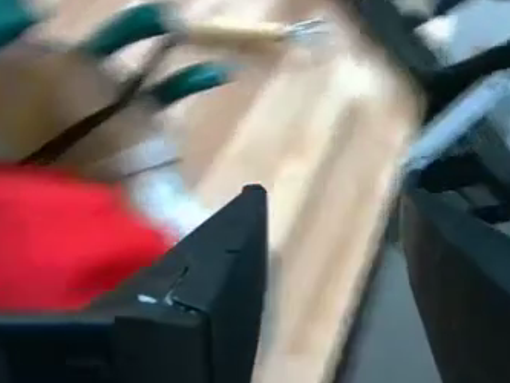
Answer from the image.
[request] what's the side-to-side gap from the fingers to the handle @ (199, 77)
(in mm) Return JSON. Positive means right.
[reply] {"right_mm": -49}
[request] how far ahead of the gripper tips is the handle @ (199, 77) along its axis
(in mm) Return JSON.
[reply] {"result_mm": 110}
